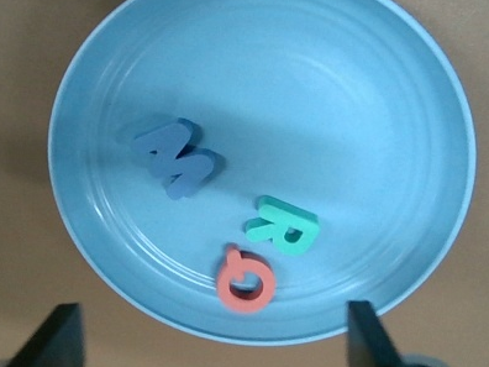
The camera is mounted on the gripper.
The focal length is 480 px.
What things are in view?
A blue plate holding three foam-like letter shapes in blue, green and red, on a brown surface, with dark gripper fingers at the bottom edge.
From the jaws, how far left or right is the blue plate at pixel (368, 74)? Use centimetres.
right: 6.7 cm
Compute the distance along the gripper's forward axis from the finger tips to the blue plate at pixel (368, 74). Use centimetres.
6.4 cm
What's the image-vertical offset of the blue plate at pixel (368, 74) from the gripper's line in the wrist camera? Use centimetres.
up: 8.1 cm
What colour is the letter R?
The letter R is green.
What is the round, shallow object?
A plate
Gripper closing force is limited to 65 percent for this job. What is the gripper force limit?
65 percent
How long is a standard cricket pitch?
About 20 metres (22 yards)
